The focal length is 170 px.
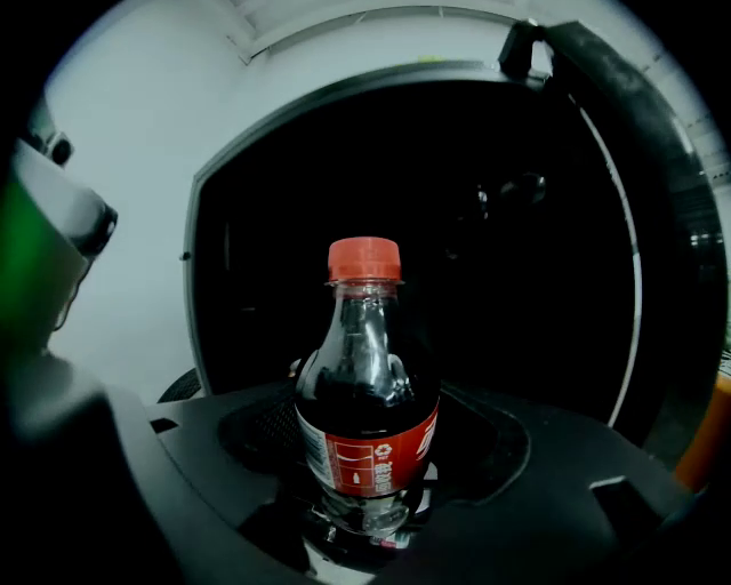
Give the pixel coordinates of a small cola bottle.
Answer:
(366,413)

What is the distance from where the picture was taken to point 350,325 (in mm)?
93

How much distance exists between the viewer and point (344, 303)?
0.095 metres
